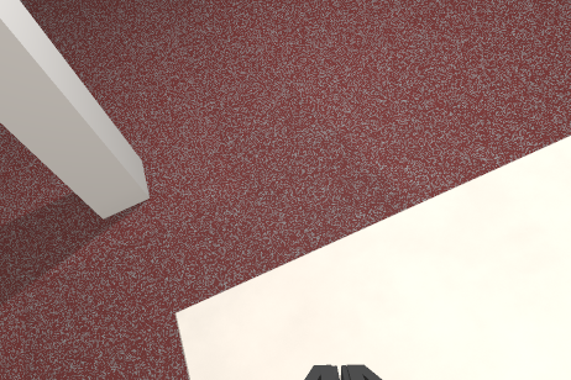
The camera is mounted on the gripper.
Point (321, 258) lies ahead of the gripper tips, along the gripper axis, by 0.29 m.
